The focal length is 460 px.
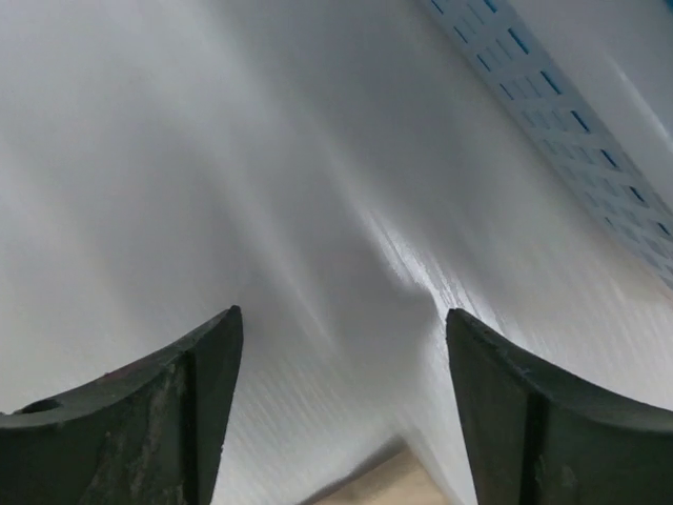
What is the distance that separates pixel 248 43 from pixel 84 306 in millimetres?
101

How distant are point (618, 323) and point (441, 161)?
92 mm

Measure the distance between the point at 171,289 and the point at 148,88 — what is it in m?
0.065

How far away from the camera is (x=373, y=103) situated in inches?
6.01

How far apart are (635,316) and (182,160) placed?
173 mm

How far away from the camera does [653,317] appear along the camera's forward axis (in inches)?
6.54

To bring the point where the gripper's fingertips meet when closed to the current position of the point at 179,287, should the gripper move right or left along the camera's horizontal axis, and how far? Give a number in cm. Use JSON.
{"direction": "left", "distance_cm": 5.5}

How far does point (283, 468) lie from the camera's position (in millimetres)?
160

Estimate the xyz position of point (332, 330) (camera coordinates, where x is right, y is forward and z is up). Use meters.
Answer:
(-0.001, 0.158, -0.027)

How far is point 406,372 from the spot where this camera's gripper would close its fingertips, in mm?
33

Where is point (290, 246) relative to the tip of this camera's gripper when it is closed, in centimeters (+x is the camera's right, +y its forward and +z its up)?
(-1.8, 0.6, 2.3)

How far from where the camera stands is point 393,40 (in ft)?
0.496

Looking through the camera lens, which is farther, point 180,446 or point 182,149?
point 182,149

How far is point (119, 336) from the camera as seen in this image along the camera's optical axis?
153mm

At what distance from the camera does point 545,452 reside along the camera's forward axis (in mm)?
73

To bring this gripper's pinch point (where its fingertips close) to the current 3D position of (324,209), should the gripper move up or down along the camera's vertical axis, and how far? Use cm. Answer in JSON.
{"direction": "up", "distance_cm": 3.6}

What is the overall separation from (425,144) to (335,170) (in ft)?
0.105

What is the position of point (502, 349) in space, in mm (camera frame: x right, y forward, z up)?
(39, 104, -23)

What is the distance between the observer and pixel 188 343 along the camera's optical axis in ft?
0.363

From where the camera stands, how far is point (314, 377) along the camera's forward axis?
0.520 feet

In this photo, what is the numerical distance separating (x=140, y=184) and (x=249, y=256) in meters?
0.042

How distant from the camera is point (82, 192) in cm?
14.8

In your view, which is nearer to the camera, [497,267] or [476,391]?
[476,391]

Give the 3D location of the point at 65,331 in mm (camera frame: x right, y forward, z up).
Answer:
(-88, 151, -26)

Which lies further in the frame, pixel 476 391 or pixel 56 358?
pixel 56 358
